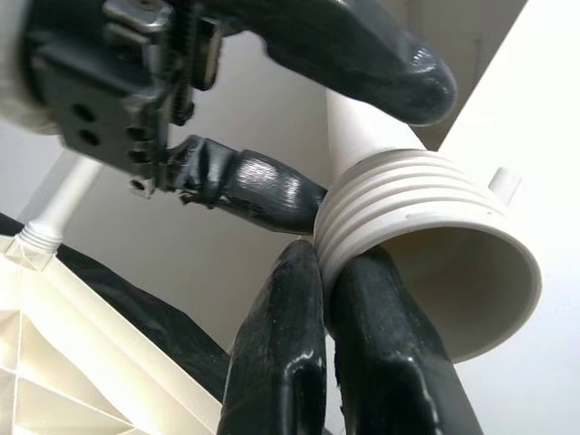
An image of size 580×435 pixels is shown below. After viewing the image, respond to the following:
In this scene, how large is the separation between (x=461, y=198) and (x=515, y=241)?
0.013 meters

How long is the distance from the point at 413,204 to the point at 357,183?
0.017 meters

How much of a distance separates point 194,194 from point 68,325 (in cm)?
39.6

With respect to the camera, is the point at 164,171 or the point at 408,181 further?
the point at 164,171

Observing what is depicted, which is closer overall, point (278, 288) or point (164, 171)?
point (278, 288)

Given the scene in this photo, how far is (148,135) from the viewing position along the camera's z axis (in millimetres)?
92

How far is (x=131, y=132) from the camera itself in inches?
3.60

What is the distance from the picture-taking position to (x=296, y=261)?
0.074 metres

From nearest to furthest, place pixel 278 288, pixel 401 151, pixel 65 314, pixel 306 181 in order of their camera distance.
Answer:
pixel 278 288 < pixel 401 151 < pixel 306 181 < pixel 65 314

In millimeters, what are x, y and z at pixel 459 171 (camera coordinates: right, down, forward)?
(41, -10, 89)

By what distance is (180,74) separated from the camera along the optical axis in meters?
0.105

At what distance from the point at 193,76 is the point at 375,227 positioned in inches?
2.97

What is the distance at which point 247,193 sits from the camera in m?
0.139

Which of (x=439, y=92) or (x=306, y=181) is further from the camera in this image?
(x=306, y=181)

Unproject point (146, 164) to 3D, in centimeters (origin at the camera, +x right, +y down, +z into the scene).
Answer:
(-3.9, -1.3, 9.9)

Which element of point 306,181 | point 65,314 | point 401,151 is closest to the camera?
point 401,151

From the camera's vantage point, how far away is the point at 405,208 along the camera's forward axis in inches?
2.96

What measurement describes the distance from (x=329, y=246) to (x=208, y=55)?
67 mm

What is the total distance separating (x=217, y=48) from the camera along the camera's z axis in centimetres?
10.4

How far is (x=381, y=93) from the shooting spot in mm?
82

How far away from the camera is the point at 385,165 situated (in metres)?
0.090

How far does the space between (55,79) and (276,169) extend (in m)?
0.081

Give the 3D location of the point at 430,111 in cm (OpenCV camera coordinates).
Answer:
(3.2, -2.3, 8.2)
